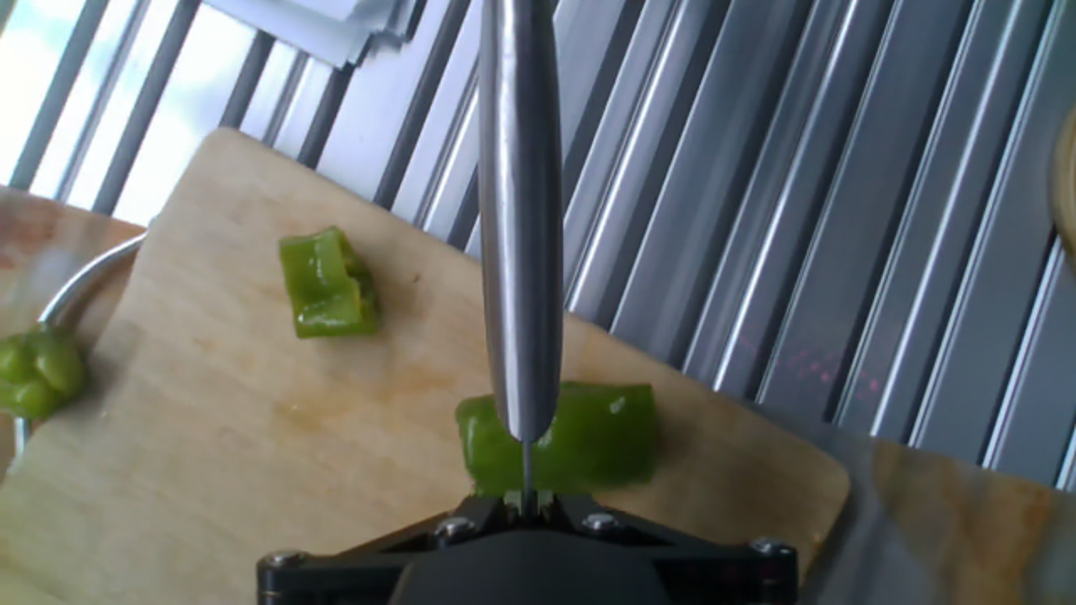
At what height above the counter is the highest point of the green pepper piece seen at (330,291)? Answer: 4.3 cm
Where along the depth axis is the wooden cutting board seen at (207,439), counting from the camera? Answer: 33.4 cm
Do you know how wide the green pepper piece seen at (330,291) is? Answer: 3.6 cm
